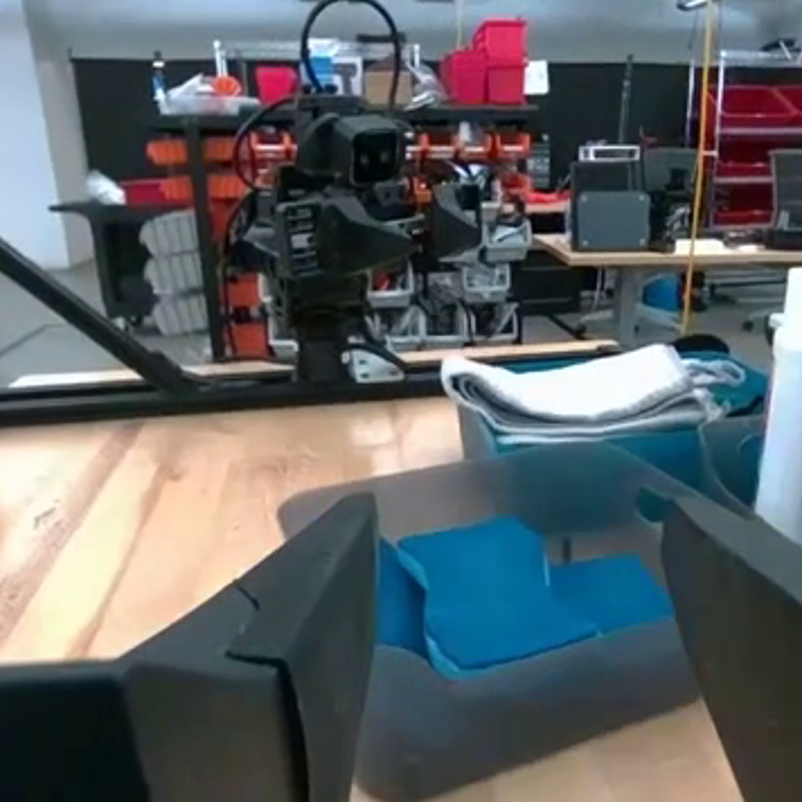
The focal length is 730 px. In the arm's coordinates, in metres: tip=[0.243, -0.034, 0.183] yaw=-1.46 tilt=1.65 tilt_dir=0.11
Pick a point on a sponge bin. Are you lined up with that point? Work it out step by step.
Sponge bin: at (451, 731)
Where the gripper would land if lowered vertically: below the image
Error right in the image ≈ -0.019 m
Error up in the image ≈ 0.131 m
Image right, in the arm's axes = (cos(yaw), sin(yaw)) = (cos(-1.46), sin(-1.46)) = (0.111, -0.994)
Image up, in the arm's axes = (-sin(yaw), cos(yaw)) = (0.994, 0.111)
Move = error right × image right + error up × image up = -0.019 × (0.111, -0.994) + 0.131 × (0.994, 0.111) = (0.128, 0.033) m
Target = tip + move = (0.243, -0.034) + (0.128, 0.033) = (0.371, -0.001) m
Distance to move = √(0.128² + 0.033²) = 0.132 m
Lined up (within 0.02 m)? 0.132 ≥ 0.02, so no
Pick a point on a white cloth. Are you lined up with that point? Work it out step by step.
White cloth: at (631, 393)
Where the gripper would land if lowered vertically: below the image
Error right in the image ≈ 0.107 m
Error up in the image ≈ 0.407 m
Image right, in the arm's axes = (cos(yaw), sin(yaw)) = (cos(-1.46), sin(-1.46)) = (0.111, -0.994)
Image up, in the arm's axes = (-sin(yaw), cos(yaw)) = (0.994, 0.111)
Move = error right × image right + error up × image up = 0.107 × (0.111, -0.994) + 0.407 × (0.994, 0.111) = (0.416, -0.061) m
Target = tip + move = (0.243, -0.034) + (0.416, -0.061) = (0.659, -0.095) m
Distance to move = √(0.416² + (-0.061)²) = 0.420 m
Lined up (within 0.02 m)? 0.420 ≥ 0.02, so no
